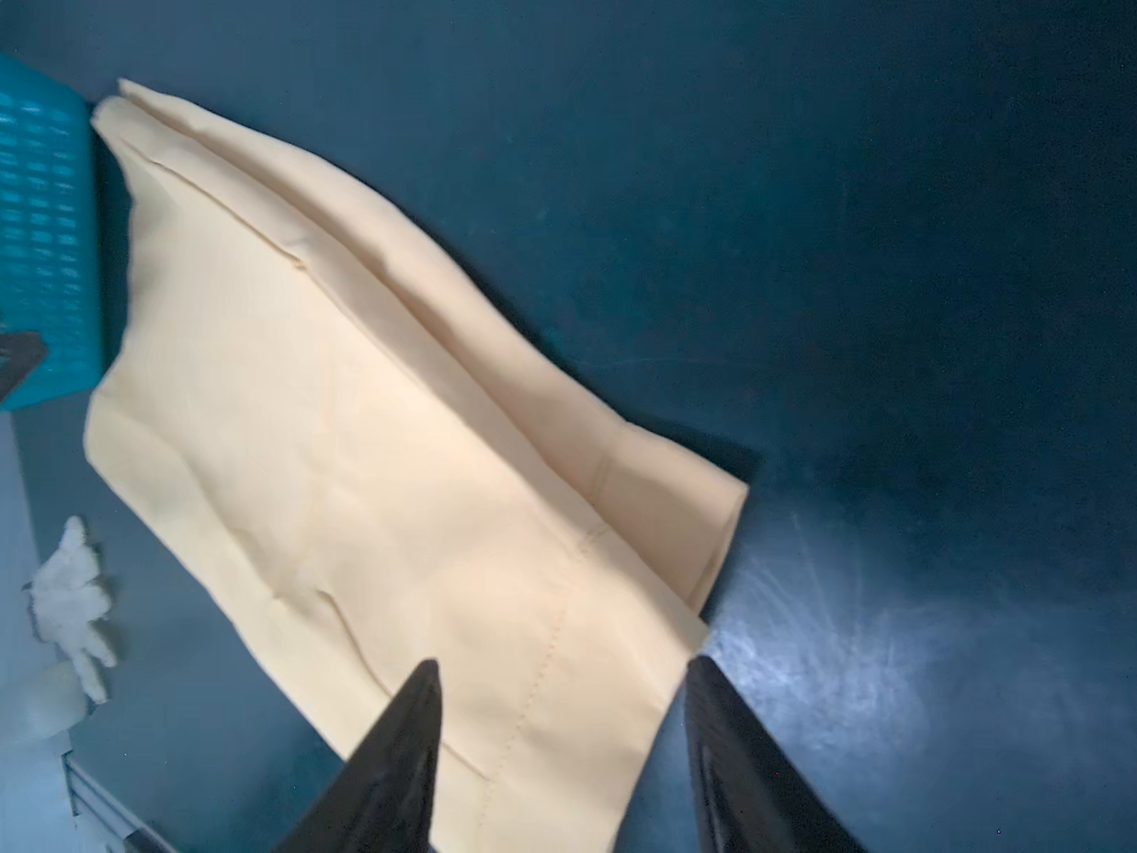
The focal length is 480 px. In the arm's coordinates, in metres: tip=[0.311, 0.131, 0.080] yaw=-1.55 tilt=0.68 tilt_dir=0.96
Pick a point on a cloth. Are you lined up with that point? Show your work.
Cloth: pixel (376, 443)
Going straight down, the gripper lands at: (663, 576)
Offset right in the picture ≈ -0.116 m
Offset up in the picture ≈ 0.030 m
Picture right, in the arm's axes = (cos(yaw), sin(yaw)) = (cos(-1.55), sin(-1.55)) = (0.021, -1.000)
Picture up, in the arm's axes = (-sin(yaw), cos(yaw)) = (1.000, 0.021)
Move = offset right × picture right + offset up × picture up = -0.116 × (0.021, -1.000) + 0.030 × (1.000, 0.021) = (0.028, 0.117) m
Target = tip + move = (0.311, 0.131) + (0.028, 0.117) = (0.339, 0.248) m
Length of the move = √(0.028² + 0.117²) = 0.120 m
Lined up (within 0.02 m)? 0.120 ≥ 0.02, so no
